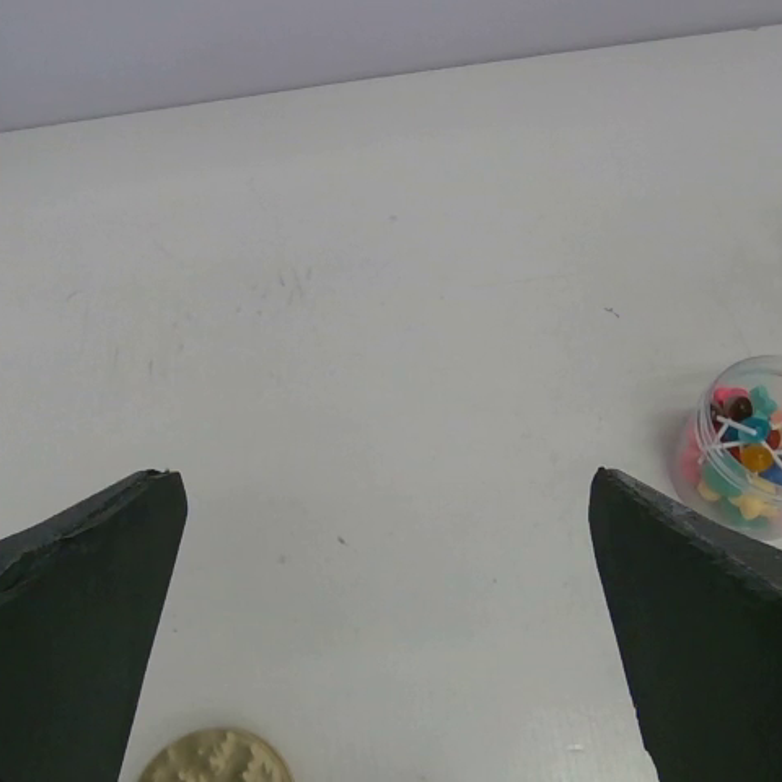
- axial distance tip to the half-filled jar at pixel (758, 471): 0.12 metres
